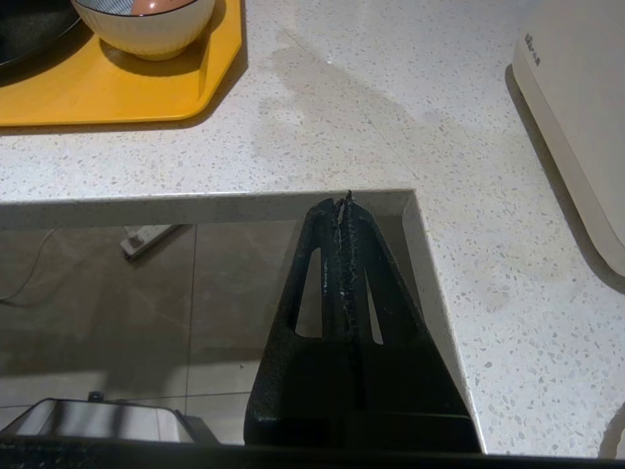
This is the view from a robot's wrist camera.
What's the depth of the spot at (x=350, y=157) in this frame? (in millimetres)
316 mm.

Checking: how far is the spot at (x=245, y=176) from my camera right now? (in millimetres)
302 mm.

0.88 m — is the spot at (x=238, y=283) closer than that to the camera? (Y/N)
N.

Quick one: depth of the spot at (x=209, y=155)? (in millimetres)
309 mm.

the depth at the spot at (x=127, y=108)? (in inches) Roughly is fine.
13 in.

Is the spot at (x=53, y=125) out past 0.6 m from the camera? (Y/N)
N.

